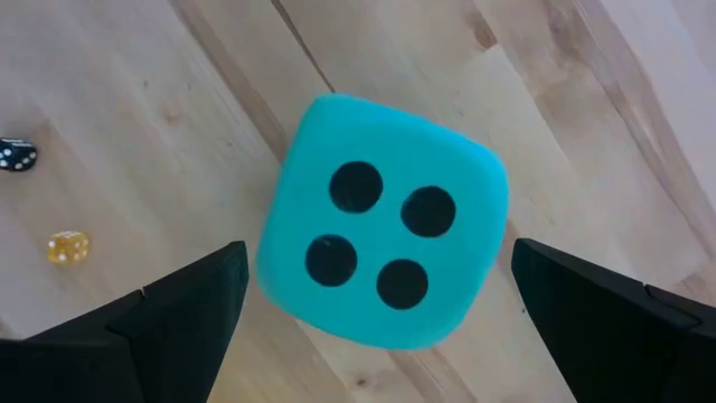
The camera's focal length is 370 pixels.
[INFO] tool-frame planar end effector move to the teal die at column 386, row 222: Left: 1 mm; up: 7 mm.
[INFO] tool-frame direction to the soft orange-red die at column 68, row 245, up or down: Down.
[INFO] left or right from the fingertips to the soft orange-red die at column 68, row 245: Left.
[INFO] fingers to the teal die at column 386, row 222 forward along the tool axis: 13 mm.
